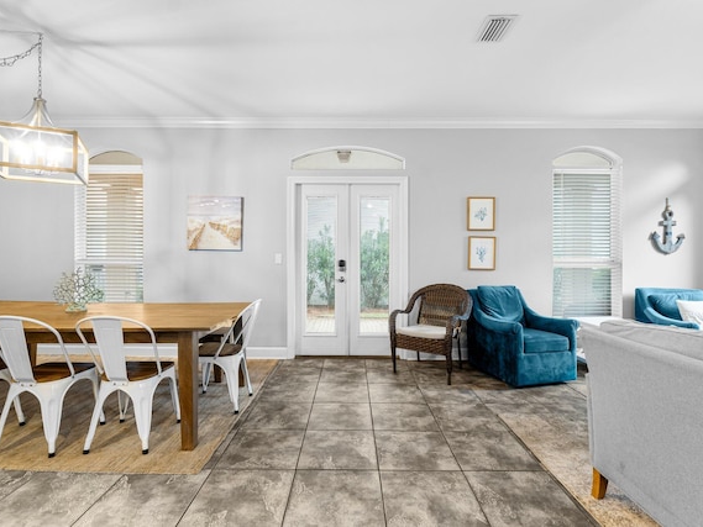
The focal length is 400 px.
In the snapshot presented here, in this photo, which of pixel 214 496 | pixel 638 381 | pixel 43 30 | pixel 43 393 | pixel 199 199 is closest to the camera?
pixel 638 381

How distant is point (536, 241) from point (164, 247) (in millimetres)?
4253

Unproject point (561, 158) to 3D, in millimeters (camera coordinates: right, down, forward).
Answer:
(2472, -1238, 4765)

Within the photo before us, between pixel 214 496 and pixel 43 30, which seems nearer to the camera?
pixel 214 496

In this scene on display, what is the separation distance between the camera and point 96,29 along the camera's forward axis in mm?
2717

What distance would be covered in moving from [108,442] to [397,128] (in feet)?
13.0

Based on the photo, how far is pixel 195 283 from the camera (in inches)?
181

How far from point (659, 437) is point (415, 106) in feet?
11.6

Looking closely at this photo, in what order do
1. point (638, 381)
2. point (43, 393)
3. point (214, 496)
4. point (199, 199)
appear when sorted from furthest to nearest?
1. point (199, 199)
2. point (43, 393)
3. point (214, 496)
4. point (638, 381)

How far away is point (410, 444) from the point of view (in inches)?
98.6

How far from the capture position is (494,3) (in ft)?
8.20

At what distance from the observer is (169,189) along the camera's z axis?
4.59m

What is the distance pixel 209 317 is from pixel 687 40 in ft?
12.9

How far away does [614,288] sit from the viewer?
4.73m

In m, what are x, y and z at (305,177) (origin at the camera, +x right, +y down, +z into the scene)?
(-0.52, -0.99, 4.58)

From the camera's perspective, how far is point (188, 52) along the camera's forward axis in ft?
10.1

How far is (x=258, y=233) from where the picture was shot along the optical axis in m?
4.60

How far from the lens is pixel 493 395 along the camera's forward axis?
136 inches

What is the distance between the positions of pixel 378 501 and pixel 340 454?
490mm

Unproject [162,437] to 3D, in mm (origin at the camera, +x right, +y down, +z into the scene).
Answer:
(-1222, 1125, 2587)

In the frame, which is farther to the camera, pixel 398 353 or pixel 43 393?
pixel 398 353

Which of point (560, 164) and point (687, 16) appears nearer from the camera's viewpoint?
point (687, 16)

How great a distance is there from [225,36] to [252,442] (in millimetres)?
2773
